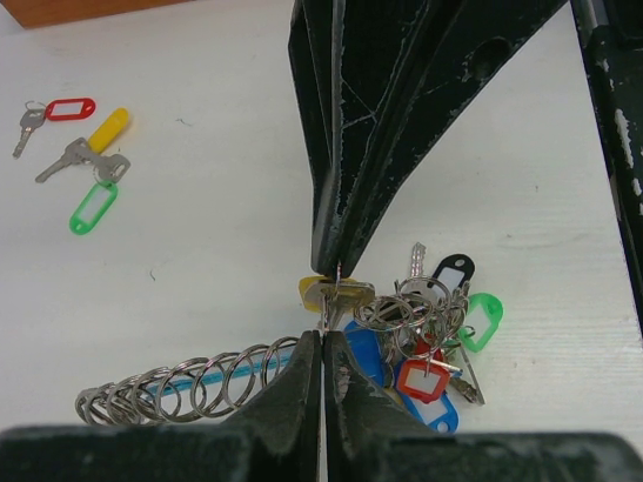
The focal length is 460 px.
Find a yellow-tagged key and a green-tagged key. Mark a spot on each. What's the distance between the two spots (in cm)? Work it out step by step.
Yellow-tagged key: at (118, 120), depth ~ 37.3 cm
Green-tagged key: at (102, 194), depth ~ 35.4 cm
Gap in the image plane ~ 6.4 cm
Depth gap = 37.3 - 35.4 = 1.9 cm
Distance = sqrt(gap in the image plane**2 + depth gap**2) = sqrt(6.4**2 + 1.9**2) = 6.7 cm
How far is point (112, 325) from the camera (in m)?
0.311
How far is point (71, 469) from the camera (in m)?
0.032
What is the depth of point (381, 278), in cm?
28.9
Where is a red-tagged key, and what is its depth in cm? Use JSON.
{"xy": [73, 108], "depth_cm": 40.0}
